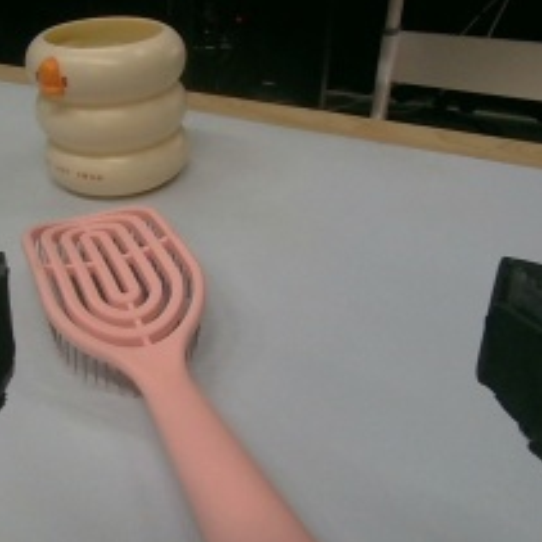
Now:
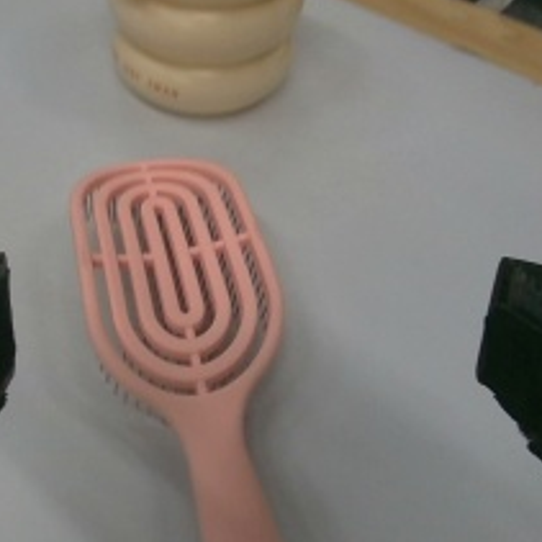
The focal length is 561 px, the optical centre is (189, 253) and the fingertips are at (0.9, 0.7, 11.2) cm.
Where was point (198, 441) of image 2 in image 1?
[151, 378]
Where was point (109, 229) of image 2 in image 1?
[56, 251]
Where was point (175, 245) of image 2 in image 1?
[111, 254]
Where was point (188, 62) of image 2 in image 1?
[106, 152]
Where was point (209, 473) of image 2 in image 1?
[166, 401]
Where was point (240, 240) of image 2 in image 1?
[162, 241]
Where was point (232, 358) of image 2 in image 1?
[167, 318]
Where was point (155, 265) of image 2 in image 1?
[96, 268]
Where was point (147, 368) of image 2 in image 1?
[99, 333]
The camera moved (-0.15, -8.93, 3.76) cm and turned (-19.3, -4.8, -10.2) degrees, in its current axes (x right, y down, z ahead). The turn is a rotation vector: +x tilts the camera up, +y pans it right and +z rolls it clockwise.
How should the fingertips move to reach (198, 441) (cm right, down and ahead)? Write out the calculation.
Same point in image 1: (151, 378)
Lens distortion: small
With the camera's turn undone = (151, 378) rotated by (19.3, 4.8, 10.2) degrees = (194, 183)
Shift in y = 183 - 441 = -258 px
Pixels from centre = 183 - 253 = -70 px
Depth = (focal length * move down - pixels from centre * move ahead) / shift = (561 * (-8.93) - (-70) * 3.76) / (-258) = (-5009.73 - (-263.2)) / (-258) = -4746.53 / (-258) = 18.4 cm
Right of the camera = (x - centre x) * depth / focal length = (198 - 189) * 18.4 / 561 = 0.3 cm
Down from the camera = (y - centre y) * depth / focal length = (441 - 253) * 18.4 / 561 = 6.2 cm
Offset = (right, down, depth) - fingertips = (0.3, 6.2, 18.4) - (0.9, 0.7, 11.2) = (-0.6, 5.5, 7.2) cm
Between the fingers? no
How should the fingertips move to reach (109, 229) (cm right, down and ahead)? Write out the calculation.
Same point in image 1: (56, 251)
Lens distortion: small
With the camera's turn undone = (56, 251) rotated by (19.3, 4.8, 10.2) degrees = (118, 36)
Shift in y = 36 - 229 = -193 px
Pixels from centre = 36 - 253 = -217 px
Depth = (focal length * move down - pixels from centre * move ahead) / shift = (561 * (-8.93) - (-217) * 3.76) / (-193) = (-5009.73 - (-815.92)) / (-193) = -4193.81 / (-193) = 21.7 cm
Right of the camera = (x - centre x) * depth / focal length = (109 - 189) * 21.7 / 561 = -3.1 cm
Down from the camera = (y - centre y) * depth / focal length = (229 - 253) * 21.7 / 561 = -0.9 cm
Offset = (right, down, depth) - fingertips = (-3.1, -0.9, 21.7) - (0.9, 0.7, 11.2) = (-4.0, -1.6, 10.5) cm
Between the fingers? no
